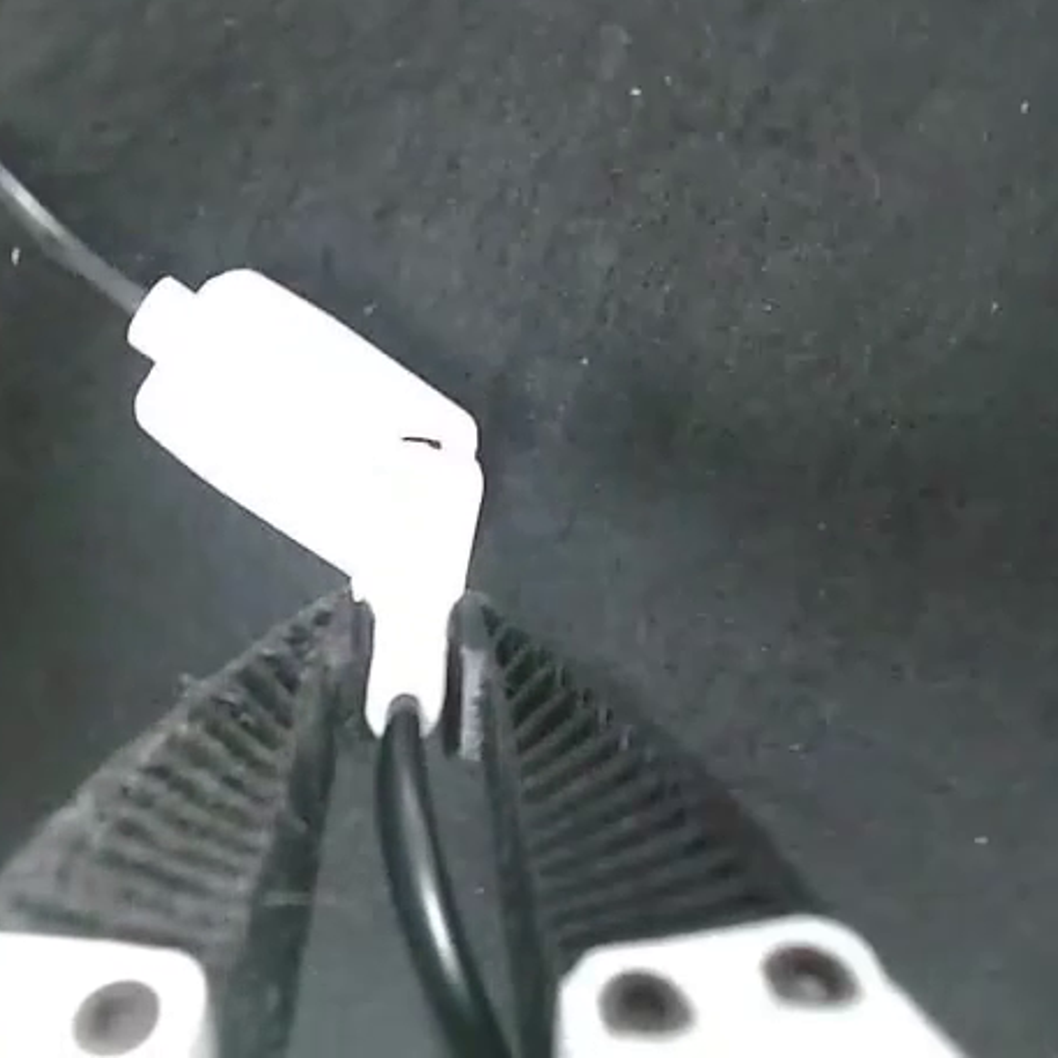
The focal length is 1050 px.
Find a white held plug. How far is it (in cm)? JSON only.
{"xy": [415, 596], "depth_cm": 13.5}
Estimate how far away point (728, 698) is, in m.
0.189
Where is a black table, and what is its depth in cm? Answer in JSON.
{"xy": [855, 297], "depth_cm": 17.0}
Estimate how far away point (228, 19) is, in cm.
16.3
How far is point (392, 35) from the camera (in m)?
0.163
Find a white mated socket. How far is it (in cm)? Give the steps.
Location: (299, 410)
Edge pixels: (268, 525), (440, 394)
Span in the image = sqrt((440 - 268)^2 + (525 - 394)^2) = 216 px
True span: about 3.6 cm
Depth = focal length * true span / span in the image = 1050 * 3.6 / 216 = 17.5 cm
